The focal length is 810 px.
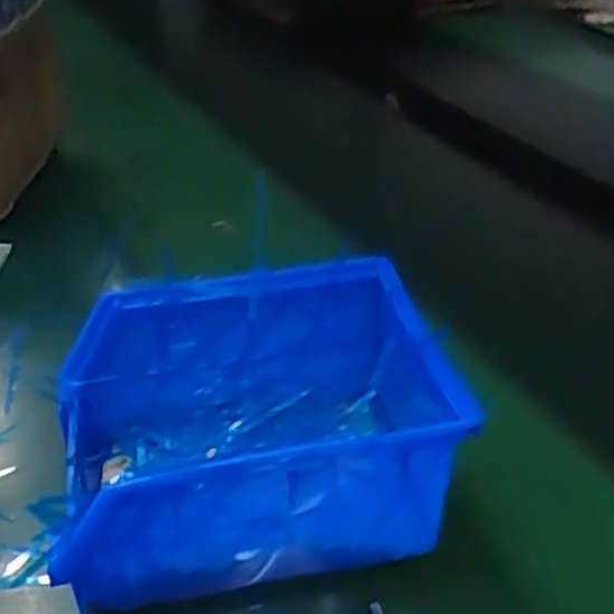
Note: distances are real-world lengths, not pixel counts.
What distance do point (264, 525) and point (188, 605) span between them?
4.3cm

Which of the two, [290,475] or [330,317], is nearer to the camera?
[290,475]

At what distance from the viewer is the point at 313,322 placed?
337 mm

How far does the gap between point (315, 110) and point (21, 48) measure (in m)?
0.62

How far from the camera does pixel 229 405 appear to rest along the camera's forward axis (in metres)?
0.35

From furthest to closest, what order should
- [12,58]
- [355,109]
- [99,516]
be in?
[355,109] > [12,58] > [99,516]

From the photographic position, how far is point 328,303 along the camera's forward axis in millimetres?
337

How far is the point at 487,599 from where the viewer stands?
34.3 cm

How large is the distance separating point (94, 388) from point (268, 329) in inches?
3.02

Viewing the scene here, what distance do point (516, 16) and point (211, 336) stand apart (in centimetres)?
110.2

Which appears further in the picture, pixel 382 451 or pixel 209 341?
pixel 209 341

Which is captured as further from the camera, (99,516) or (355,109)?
(355,109)

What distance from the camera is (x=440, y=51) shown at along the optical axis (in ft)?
4.13

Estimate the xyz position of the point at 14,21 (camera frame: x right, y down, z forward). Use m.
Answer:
(-0.208, -0.201, 0.580)

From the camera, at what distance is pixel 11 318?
0.45 meters

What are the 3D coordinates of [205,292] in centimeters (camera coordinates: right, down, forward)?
(-4.0, -0.6, 32.3)

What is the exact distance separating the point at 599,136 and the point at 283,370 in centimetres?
83.3

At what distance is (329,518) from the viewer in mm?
273

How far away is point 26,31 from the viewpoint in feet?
1.93

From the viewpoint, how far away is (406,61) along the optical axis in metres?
1.26

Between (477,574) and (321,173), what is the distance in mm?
527

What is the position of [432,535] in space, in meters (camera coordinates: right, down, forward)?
(0.045, 0.083, 0.290)

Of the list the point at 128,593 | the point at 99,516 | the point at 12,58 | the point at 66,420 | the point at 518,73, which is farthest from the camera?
the point at 518,73
